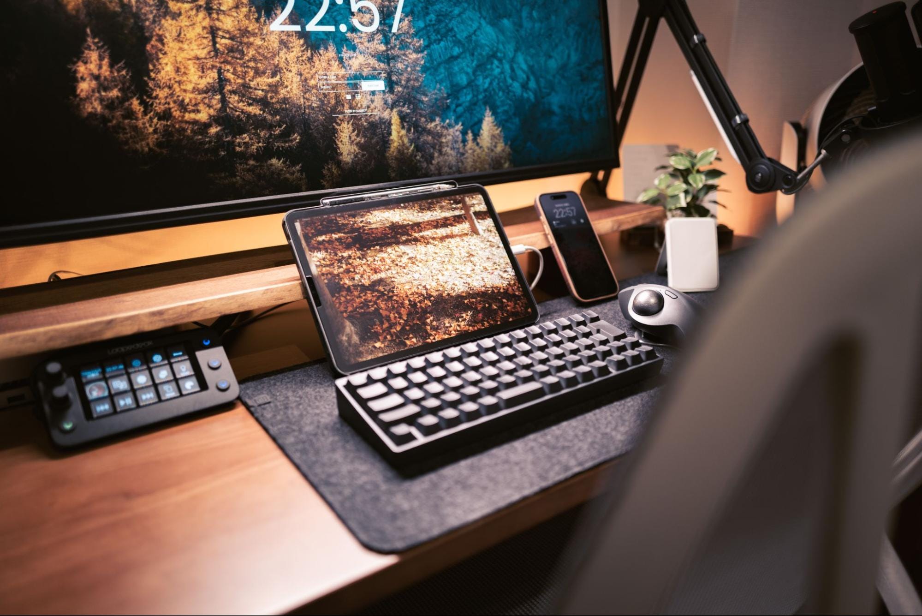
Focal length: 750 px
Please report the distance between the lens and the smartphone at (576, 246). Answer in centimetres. 92.3 centimetres.
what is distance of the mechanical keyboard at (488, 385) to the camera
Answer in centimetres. 63.2 centimetres.
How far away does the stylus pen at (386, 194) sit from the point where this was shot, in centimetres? 81.7 centimetres.
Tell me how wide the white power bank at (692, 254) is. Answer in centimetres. 6.3 centimetres.
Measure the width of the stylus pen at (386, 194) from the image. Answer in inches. 0.3 inches.
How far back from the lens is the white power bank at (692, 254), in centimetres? 92.4 centimetres.
